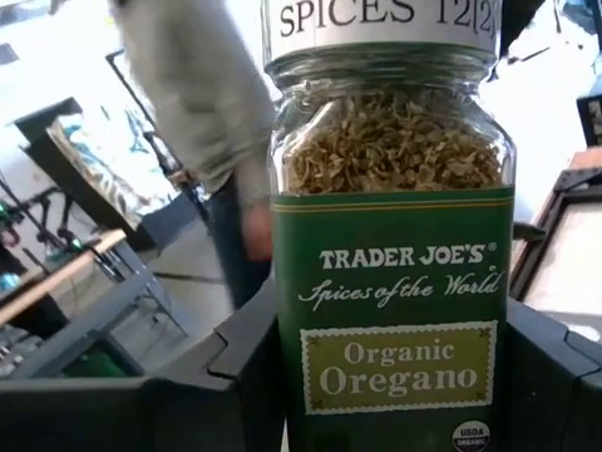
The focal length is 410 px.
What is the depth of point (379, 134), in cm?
6.5
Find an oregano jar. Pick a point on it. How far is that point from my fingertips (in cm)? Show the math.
Where the fingertips would meet: at (376, 301), depth ≈ 11.0 cm
Oregano jar: at (394, 152), depth ≈ 6.5 cm
Ahead = object depth - fingertip depth = 6.5 - 11.0 = -4.5 cm
Right of the fingertips ≈ -0.1 cm
Down from the fingertips ≈ -3.1 cm
Total distance = √(ahead² + right² + down²) = √((-4.5)² + (-0.1)² + (-3.1)²) = 5.5 cm
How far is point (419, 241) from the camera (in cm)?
6.5
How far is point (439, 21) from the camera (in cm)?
6.2
